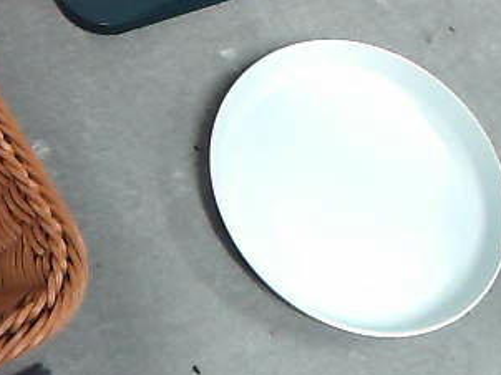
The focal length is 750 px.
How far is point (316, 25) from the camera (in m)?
0.491
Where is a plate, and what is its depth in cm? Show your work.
Pixel: (360, 183)
Endpoints: (245, 73), (475, 303)
Size in the image = √((475 − 245)² + (303 − 73)²) = 325 px
Physical size ≈ 18.8 cm
Depth = focal length × physical size / size in the image = 750 × 18.8 / 325 = 43.4 cm
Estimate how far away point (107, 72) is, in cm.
41.9
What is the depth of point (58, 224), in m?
0.310
